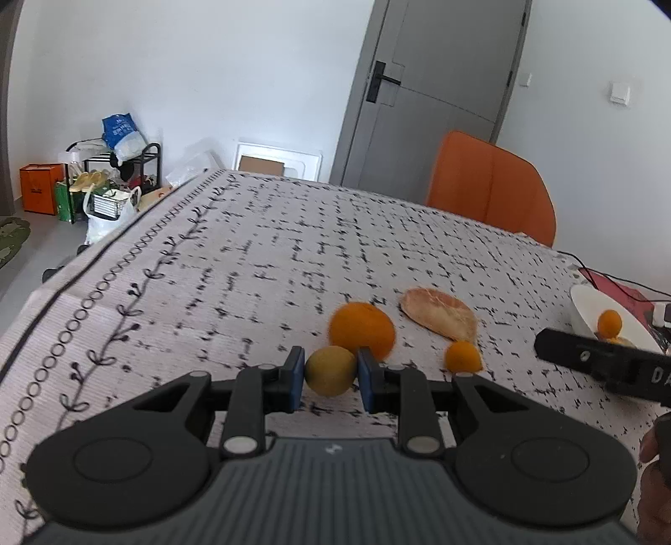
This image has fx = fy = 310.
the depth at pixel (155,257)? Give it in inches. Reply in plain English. Roughly 8.9 inches from the viewpoint.
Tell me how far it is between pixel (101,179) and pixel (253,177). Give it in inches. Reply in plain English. 62.0 inches
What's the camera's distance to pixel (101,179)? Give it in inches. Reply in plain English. 53.4 inches from the camera.
